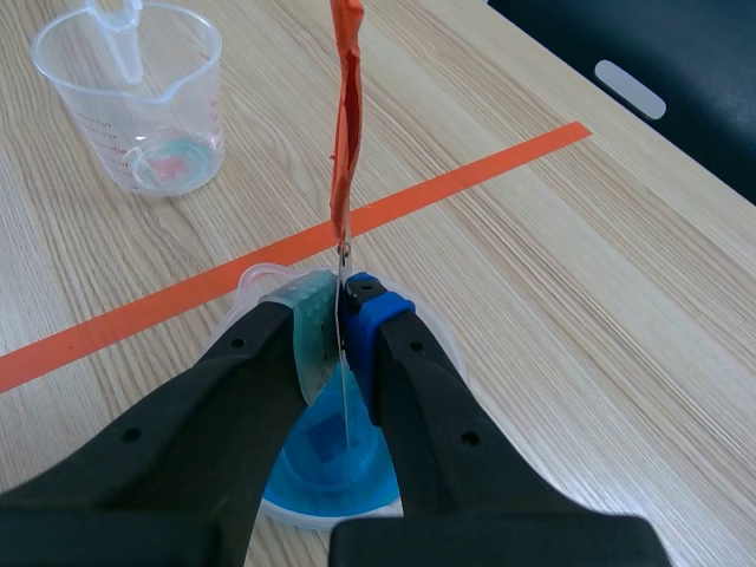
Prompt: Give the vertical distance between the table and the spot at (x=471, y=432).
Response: about 17.2cm

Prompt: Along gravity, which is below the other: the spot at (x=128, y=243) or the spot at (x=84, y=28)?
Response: the spot at (x=128, y=243)

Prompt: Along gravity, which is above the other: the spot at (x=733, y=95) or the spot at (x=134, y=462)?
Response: the spot at (x=134, y=462)

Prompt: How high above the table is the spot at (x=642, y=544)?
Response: about 19.1cm

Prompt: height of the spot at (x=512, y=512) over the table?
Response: about 18.1cm

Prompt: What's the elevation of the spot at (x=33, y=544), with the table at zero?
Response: about 18.2cm

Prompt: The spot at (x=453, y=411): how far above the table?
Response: about 17.0cm

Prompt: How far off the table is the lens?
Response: about 23.9cm

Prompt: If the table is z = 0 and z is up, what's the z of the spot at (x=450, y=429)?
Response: about 17.2cm

